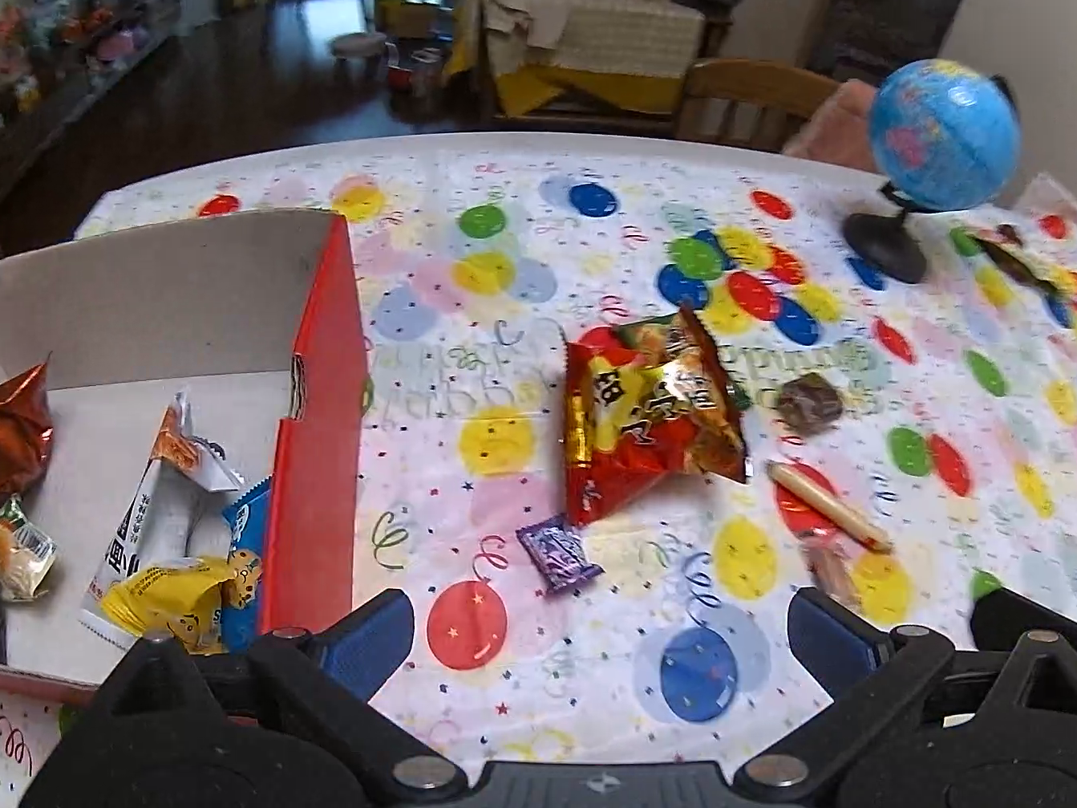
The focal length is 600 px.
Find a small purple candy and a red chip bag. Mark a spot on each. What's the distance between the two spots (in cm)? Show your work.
Small purple candy: pixel (558, 551), depth: about 27.5 cm
Red chip bag: pixel (649, 423), depth: about 27.5 cm
Difference in the image plane: about 7.2 cm
Depth difference = 27.5 - 27.5 = 0.0 cm
Distance = sqrt(difference in the image plane^2 + depth difference^2) = sqrt(7.2^2 + 0.0^2) = 7.2 cm
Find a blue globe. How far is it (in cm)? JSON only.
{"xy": [941, 138], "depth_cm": 36.2}
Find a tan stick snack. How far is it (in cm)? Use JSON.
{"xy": [829, 507], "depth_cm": 31.8}
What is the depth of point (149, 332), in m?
0.266
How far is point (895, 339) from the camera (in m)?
0.429
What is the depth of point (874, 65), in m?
2.563
